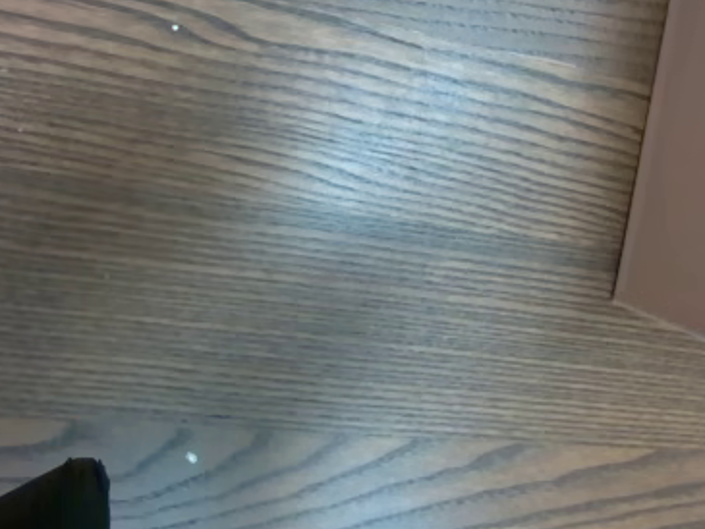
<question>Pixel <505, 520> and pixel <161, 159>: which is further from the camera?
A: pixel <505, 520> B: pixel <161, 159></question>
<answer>A: pixel <505, 520></answer>
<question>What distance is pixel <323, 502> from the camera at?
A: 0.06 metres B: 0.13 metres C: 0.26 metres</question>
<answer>C: 0.26 metres</answer>
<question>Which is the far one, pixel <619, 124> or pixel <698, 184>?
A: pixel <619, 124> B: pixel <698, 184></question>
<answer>A: pixel <619, 124></answer>
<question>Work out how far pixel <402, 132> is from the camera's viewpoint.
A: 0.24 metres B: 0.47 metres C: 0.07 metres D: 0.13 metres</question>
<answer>A: 0.24 metres</answer>
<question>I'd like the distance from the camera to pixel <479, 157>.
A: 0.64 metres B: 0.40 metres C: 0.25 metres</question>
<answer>C: 0.25 metres</answer>
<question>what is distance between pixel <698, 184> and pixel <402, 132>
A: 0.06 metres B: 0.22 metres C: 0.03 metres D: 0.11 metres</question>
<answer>D: 0.11 metres</answer>
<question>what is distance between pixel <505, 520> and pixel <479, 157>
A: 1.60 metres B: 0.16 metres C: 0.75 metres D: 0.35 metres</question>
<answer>B: 0.16 metres</answer>
